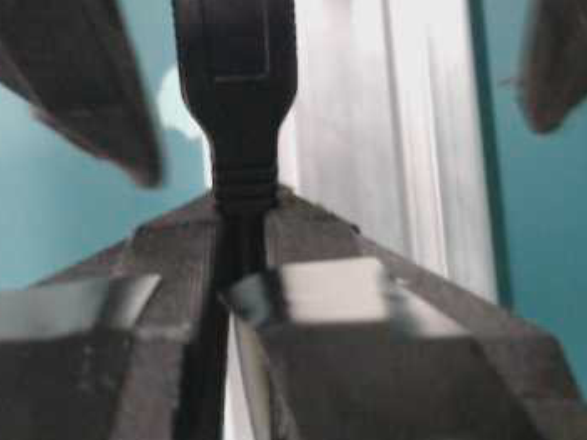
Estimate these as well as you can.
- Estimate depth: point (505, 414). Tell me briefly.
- It's about 80 mm away.
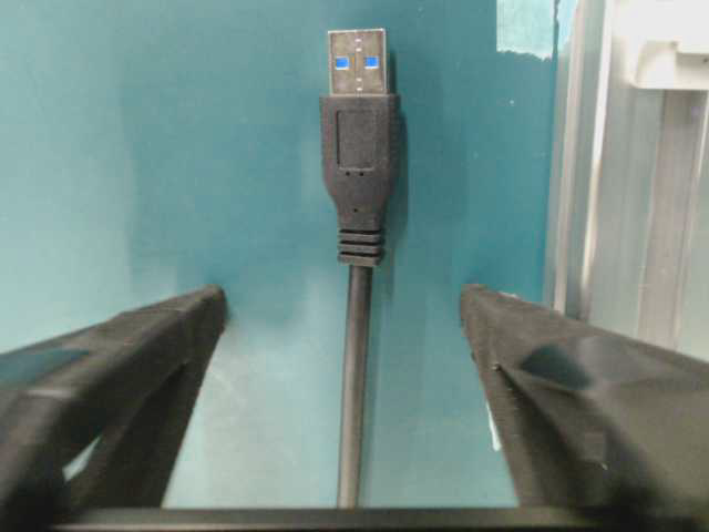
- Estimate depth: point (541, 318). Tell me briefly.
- It's about 123 mm away.
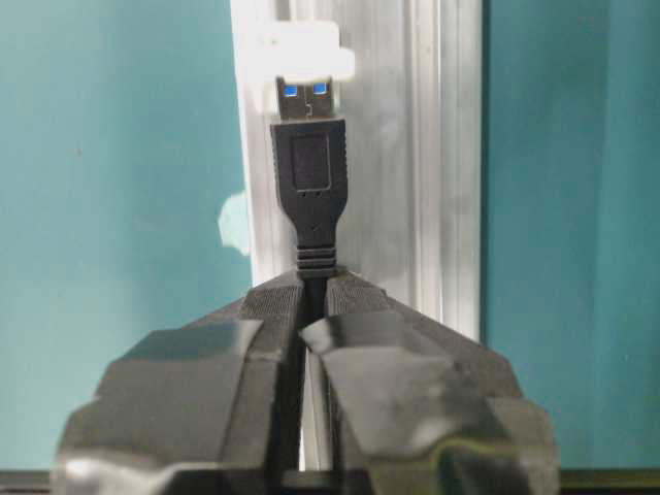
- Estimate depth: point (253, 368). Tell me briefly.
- It's about 90 mm away.
